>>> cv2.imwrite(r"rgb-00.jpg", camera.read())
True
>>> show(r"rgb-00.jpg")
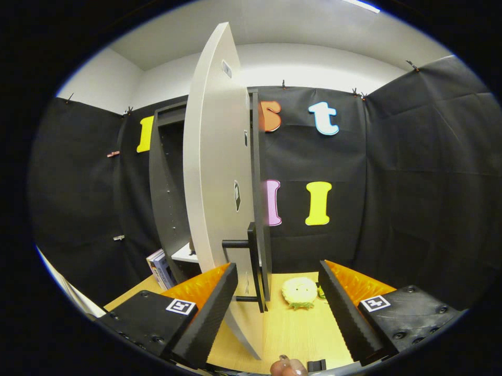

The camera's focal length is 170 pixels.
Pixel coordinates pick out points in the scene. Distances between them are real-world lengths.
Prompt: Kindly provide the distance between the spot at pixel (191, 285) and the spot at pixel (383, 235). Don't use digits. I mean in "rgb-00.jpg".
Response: one hundred nine centimetres

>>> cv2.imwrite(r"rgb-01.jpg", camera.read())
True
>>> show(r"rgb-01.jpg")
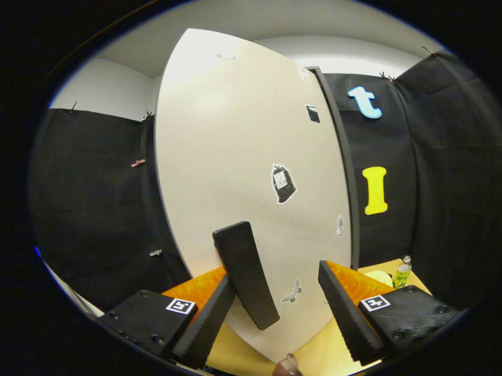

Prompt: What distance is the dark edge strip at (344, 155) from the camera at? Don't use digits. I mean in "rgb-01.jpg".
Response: thirty-three centimetres

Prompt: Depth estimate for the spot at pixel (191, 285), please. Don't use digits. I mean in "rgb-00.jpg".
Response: ten centimetres

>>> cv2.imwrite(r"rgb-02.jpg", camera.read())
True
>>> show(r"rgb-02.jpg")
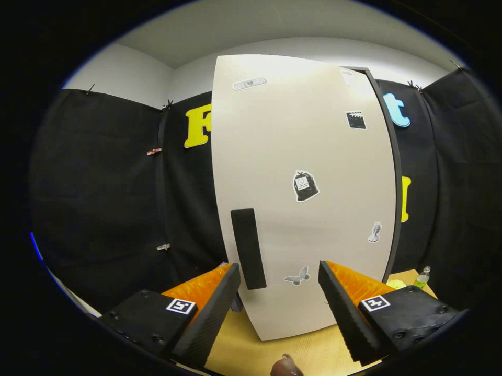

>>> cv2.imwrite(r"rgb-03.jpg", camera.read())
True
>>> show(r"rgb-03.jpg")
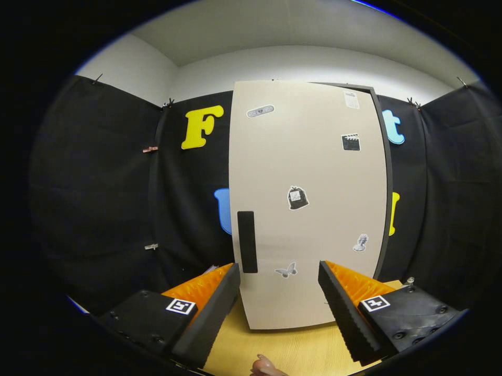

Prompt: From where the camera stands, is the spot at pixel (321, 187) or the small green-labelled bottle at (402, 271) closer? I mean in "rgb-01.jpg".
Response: the spot at pixel (321, 187)

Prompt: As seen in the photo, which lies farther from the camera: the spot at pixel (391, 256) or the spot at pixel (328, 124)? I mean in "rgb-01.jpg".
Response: the spot at pixel (391, 256)

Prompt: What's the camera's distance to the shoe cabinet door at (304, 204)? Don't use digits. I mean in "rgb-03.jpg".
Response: thirty centimetres

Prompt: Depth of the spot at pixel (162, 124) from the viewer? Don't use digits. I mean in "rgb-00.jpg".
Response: fifty-five centimetres

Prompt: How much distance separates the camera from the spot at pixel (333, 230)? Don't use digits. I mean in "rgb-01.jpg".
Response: twenty-seven centimetres

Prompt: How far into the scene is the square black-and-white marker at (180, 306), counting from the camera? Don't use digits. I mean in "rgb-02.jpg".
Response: seven centimetres

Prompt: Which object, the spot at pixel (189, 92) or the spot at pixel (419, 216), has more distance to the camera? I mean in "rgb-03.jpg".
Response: the spot at pixel (189, 92)

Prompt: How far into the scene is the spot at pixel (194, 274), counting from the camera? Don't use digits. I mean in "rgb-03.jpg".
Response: ninety-six centimetres

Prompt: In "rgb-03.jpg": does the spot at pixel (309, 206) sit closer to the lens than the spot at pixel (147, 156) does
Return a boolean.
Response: true

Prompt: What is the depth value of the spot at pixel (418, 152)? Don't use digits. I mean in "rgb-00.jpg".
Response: fifty-one centimetres

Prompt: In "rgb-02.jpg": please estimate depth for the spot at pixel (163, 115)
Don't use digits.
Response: one hundred four centimetres

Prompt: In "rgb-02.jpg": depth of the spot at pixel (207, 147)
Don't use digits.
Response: ninety-five centimetres

